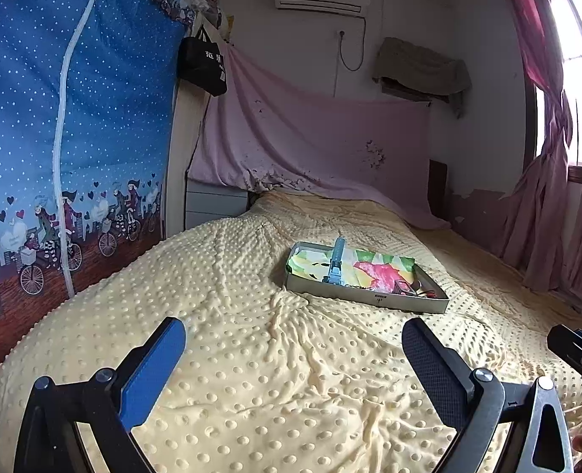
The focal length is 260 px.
Could you check if the bedspread seen at x=298, y=416 is closer to the camera than 100 mm?
No.
Could you check if the surface at x=170, y=183 is closer to the camera than 3000 mm?
Yes.
Could you check if the surface at x=229, y=428 is closer to the camera than 100 mm?
No.
Could you check if the surface at x=173, y=160 is closer to the camera than 3000 mm?
Yes.
Could you check if the surface at x=474, y=409 is closer to the camera than 110 mm?
Yes.
Could you check if the surface at x=443, y=111 is closer to the camera than 4000 mm?
Yes.
hey which is further back, the surface at x=315, y=102 or the surface at x=502, y=307
The surface at x=315, y=102.
